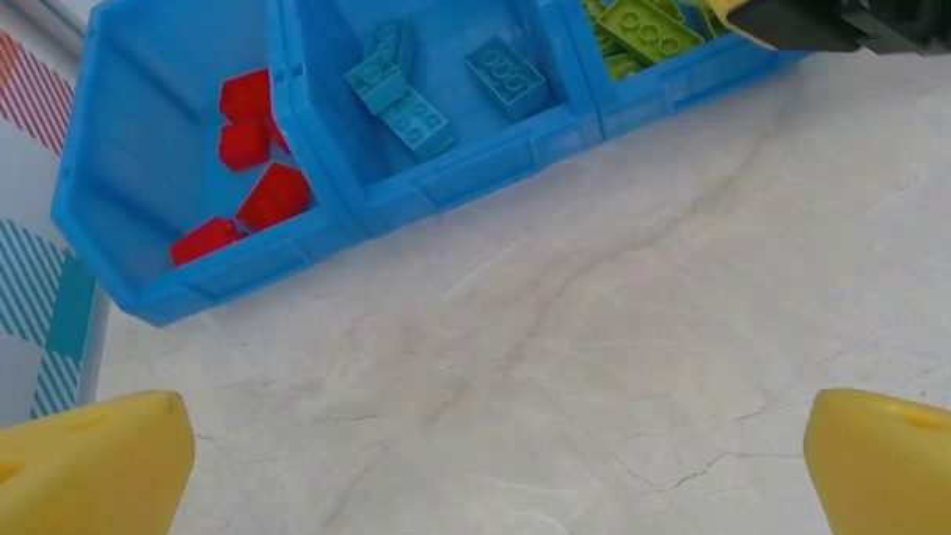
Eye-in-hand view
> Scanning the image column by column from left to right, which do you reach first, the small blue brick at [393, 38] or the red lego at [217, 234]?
the red lego
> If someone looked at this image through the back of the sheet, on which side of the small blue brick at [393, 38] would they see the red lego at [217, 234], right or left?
right
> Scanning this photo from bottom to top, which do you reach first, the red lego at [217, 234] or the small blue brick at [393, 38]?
the red lego
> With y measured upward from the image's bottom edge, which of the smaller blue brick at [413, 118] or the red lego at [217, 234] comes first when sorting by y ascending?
the red lego
